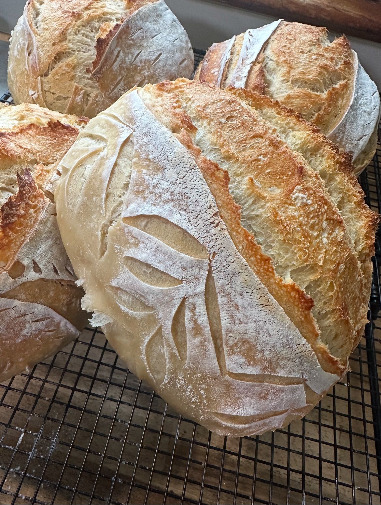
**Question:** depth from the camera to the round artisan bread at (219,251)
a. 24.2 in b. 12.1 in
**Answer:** b

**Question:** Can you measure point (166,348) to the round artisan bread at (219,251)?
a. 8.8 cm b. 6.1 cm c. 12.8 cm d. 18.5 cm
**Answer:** b

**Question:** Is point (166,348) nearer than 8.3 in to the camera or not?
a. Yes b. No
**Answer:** b

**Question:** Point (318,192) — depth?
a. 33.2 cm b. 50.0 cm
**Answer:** a

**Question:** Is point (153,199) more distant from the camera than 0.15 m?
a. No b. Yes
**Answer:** b

